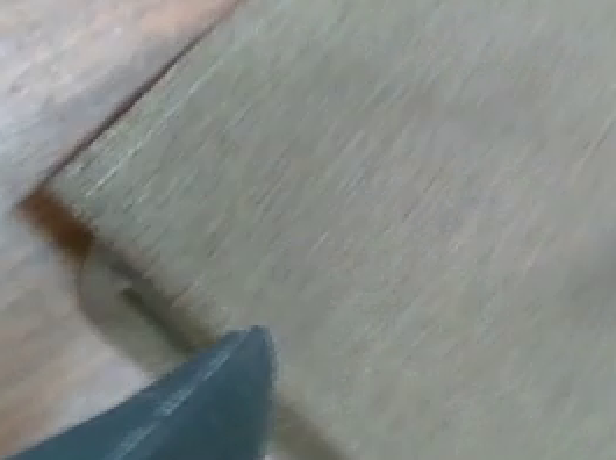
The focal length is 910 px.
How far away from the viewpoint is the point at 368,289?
270 millimetres

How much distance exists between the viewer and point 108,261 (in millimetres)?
230

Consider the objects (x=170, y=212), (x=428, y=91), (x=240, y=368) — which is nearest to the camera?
(x=240, y=368)

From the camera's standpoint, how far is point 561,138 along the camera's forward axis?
12.49 inches

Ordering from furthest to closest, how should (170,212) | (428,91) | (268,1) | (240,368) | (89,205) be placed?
1. (428,91)
2. (268,1)
3. (170,212)
4. (89,205)
5. (240,368)

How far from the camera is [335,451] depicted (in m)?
0.259

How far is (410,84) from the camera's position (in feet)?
0.934

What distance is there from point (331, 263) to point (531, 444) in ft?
0.314

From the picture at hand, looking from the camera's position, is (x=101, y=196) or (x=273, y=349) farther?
(x=273, y=349)

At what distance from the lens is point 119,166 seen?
9.05 inches

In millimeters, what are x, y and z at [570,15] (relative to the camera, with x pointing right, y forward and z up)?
(98, 326, 81)

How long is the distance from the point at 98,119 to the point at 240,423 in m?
0.121

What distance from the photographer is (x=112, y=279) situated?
231mm

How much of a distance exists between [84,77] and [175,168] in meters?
0.030

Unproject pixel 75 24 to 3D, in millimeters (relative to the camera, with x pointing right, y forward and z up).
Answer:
(-55, 234, 50)

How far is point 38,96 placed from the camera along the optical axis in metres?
0.228

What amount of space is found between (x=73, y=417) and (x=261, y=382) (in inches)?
3.64

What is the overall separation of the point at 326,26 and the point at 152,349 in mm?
105

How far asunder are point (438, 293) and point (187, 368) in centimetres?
16.4

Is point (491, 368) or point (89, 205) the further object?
point (491, 368)

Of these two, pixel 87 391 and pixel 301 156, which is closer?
pixel 87 391

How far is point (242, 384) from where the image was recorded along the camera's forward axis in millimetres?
138

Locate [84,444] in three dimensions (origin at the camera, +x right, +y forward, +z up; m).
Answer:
(-0.023, 0.101, -0.022)
